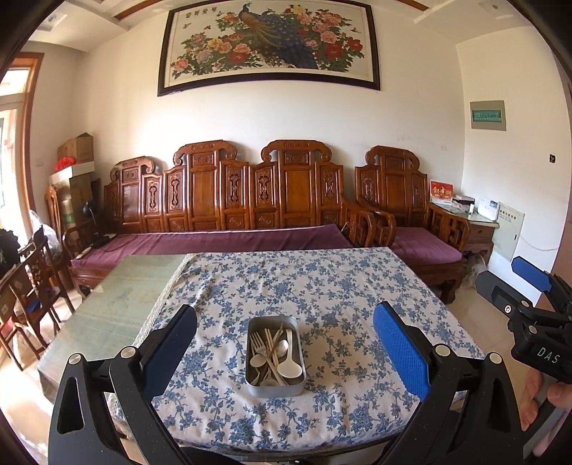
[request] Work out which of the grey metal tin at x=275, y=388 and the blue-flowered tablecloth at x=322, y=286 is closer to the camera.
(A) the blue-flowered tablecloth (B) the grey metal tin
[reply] B
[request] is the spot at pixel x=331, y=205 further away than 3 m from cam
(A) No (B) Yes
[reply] A
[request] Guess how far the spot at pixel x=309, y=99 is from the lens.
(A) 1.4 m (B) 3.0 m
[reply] A
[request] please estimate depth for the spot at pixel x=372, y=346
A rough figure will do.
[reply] 0.5 m
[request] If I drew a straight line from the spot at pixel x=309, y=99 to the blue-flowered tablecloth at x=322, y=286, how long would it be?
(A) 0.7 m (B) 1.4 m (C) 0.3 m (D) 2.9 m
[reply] B
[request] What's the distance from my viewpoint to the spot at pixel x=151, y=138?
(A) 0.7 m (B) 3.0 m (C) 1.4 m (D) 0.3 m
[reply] C
